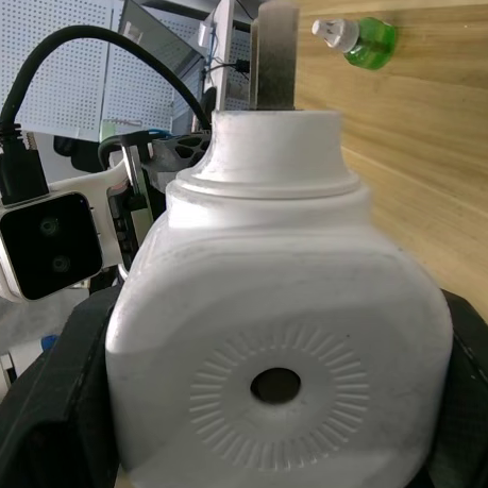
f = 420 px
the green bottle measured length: 7.9 centimeters
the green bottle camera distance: 39.0 centimeters
